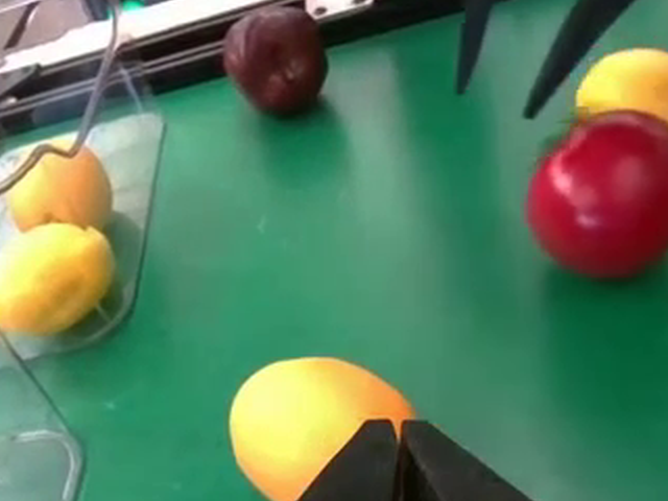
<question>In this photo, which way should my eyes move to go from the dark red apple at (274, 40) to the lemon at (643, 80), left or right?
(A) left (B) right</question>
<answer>(B) right</answer>
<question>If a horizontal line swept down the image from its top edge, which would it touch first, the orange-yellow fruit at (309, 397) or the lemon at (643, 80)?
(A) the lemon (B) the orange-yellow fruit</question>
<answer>(A) the lemon</answer>
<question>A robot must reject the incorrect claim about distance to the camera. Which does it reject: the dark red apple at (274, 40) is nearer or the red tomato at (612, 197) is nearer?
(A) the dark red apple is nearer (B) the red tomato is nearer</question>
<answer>(A) the dark red apple is nearer</answer>
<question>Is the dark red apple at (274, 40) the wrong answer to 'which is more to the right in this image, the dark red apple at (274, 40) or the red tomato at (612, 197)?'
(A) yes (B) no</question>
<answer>(A) yes</answer>
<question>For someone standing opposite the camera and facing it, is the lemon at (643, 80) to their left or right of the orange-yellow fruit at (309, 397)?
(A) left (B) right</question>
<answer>(A) left</answer>
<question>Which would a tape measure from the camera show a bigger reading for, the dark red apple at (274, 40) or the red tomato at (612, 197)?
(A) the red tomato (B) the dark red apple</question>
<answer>(B) the dark red apple</answer>
